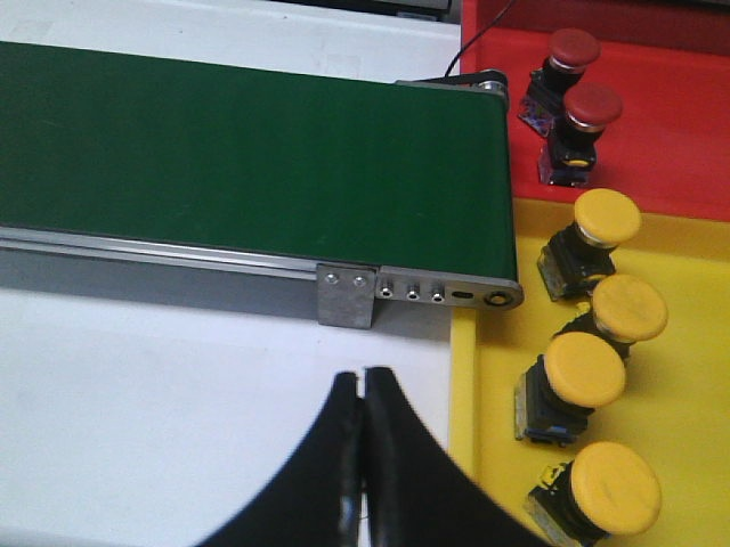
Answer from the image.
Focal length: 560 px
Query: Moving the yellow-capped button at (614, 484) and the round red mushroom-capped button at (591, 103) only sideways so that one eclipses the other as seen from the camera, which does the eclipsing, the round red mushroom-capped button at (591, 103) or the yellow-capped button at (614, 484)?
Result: The yellow-capped button
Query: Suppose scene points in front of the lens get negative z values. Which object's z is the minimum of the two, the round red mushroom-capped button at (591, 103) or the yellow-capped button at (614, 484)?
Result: The round red mushroom-capped button
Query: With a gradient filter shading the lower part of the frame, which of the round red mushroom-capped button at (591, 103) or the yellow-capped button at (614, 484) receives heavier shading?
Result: The yellow-capped button
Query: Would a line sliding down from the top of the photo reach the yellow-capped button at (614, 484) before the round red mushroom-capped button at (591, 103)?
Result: No
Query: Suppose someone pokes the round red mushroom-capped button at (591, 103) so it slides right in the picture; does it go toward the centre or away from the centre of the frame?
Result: Away from the centre
